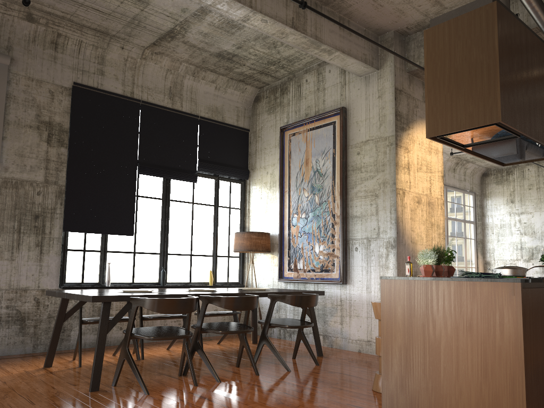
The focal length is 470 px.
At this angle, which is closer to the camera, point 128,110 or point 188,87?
point 128,110

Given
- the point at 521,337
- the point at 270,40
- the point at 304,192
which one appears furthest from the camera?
the point at 304,192

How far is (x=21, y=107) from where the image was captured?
289 inches

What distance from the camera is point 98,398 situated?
470cm

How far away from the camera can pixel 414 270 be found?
7632 millimetres

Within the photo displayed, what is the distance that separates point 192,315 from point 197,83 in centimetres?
461

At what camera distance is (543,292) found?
3.77 m

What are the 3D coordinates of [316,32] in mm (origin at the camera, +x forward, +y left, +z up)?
(6906, -651, 2736)

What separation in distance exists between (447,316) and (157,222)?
6176 millimetres

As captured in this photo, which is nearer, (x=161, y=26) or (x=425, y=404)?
(x=425, y=404)

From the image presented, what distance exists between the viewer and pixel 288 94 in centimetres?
960

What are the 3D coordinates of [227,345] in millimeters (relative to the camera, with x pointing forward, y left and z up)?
(8283, 780, -2214)

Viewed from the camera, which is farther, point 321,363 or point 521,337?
point 321,363

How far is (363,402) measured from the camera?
470cm

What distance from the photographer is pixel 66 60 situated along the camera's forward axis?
309 inches

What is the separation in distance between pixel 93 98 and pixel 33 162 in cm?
156

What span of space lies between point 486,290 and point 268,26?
4640 mm

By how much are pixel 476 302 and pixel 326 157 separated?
5.19 metres

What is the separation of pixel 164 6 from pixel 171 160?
9.37 ft

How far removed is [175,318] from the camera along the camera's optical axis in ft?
24.3

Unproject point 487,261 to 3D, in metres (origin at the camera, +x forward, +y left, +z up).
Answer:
(17.38, -7.95, -1.57)

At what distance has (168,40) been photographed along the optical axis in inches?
322

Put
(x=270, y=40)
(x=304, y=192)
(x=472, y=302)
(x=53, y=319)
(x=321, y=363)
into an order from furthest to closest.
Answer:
(x=304, y=192) → (x=270, y=40) → (x=53, y=319) → (x=321, y=363) → (x=472, y=302)
